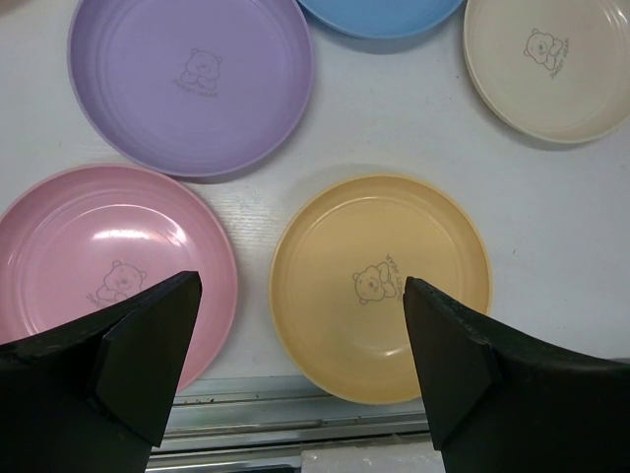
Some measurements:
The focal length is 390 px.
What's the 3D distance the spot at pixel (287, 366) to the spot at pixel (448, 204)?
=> ~0.204 m.
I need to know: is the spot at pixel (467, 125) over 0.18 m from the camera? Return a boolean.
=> True
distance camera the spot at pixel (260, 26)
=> ~0.347 m.
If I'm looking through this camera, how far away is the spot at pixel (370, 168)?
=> ~0.359 m.
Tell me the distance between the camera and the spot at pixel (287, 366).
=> ~0.346 m.
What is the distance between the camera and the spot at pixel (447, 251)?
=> ~0.362 m.
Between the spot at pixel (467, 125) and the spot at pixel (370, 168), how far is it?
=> ~0.106 m.
